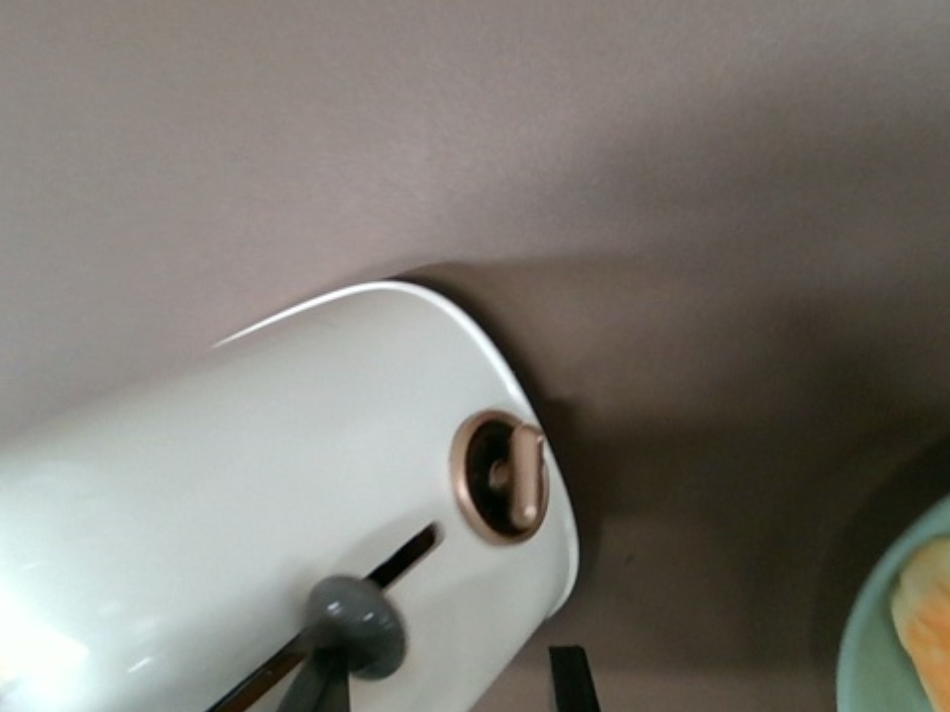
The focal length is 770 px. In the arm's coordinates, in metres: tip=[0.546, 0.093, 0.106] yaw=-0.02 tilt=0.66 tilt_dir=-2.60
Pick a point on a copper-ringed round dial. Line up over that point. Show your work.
Copper-ringed round dial: at (502, 478)
Spot straight below the gripper: (661, 441)
Gap right in the image ≈ -0.025 m
Gap up in the image ≈ 0.005 m (measured in the arm's xy plane; from this camera angle, the point appears below the landing spot)
Image right, in the arm's axes = (cos(yaw), sin(yaw)) = (cos(-0.02), sin(-0.02)) = (1.000, -0.020)
Image up, in the arm's axes = (-sin(yaw), cos(yaw)) = (0.020, 1.000)
Move = gap right × image right + gap up × image up = -0.025 × (1.000, -0.020) + 0.005 × (0.020, 1.000) = (-0.025, 0.005) m
New position = tip + move = (0.546, 0.093) + (-0.025, 0.005) = (0.521, 0.098) m
Distance to move = √((-0.025)² + 0.005²) = 0.025 m
Already lined up (within 0.02 m)? 0.025 ≥ 0.02, so no
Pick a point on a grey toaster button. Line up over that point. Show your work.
Grey toaster button: at (356, 621)
Spot straight below the gripper: (661, 441)
Gap right in the image ≈ -0.018 m
Gap up in the image ≈ 0.009 m (measured in the arm's xy plane; from this camera angle, the point appears below the landing spot)
Image right, in the arm's axes = (cos(yaw), sin(yaw)) = (cos(-0.02), sin(-0.02)) = (1.000, -0.020)
Image up, in the arm's axes = (-sin(yaw), cos(yaw)) = (0.020, 1.000)
Move = gap right × image right + gap up × image up = -0.018 × (1.000, -0.020) + 0.009 × (0.020, 1.000) = (-0.018, 0.009) m
New position = tip + move = (0.546, 0.093) + (-0.018, 0.009) = (0.528, 0.102) m
Distance to move = √((-0.018)² + 0.009²) = 0.02012 m
Already lined up (within 0.02 m)? 0.02012 ≥ 0.02, so no
